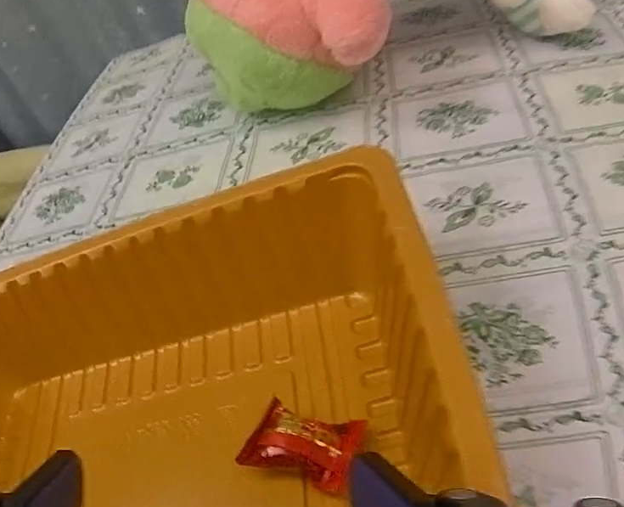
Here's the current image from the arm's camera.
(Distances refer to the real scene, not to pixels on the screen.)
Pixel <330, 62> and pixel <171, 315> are 20 centimetres apart.
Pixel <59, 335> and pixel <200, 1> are 25 centimetres apart.
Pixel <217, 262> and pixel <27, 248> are 21 centimetres apart.
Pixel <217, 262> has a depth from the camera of 31 centimetres.
